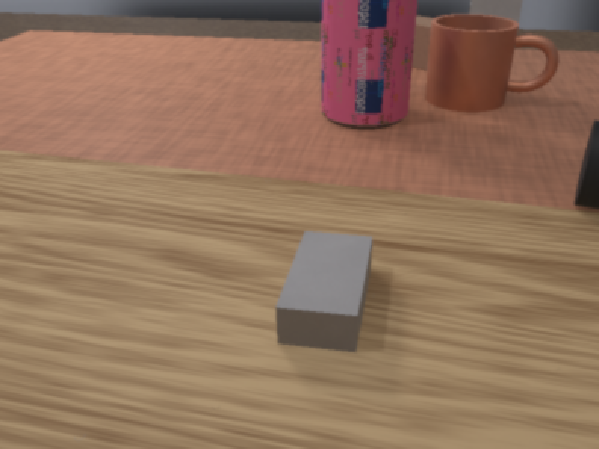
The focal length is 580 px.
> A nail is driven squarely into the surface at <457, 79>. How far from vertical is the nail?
89°
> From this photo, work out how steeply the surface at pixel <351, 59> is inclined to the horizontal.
90°
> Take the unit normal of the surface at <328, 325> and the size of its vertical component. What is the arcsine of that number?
0°
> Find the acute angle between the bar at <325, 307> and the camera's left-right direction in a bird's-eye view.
79°
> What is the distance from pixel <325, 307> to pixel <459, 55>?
32.4 cm
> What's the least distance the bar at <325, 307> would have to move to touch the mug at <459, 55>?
26.2 cm
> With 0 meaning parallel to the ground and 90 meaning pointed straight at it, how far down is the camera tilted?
30°
